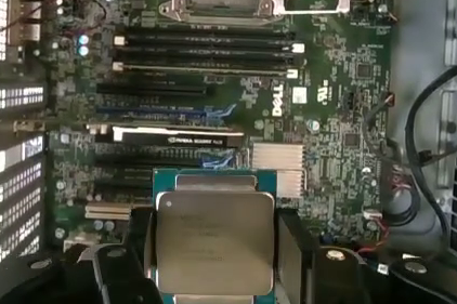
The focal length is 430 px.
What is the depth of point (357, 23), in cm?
35.8
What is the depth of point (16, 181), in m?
0.303
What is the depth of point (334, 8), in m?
0.356
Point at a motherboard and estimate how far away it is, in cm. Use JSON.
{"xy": [216, 38], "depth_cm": 35.6}
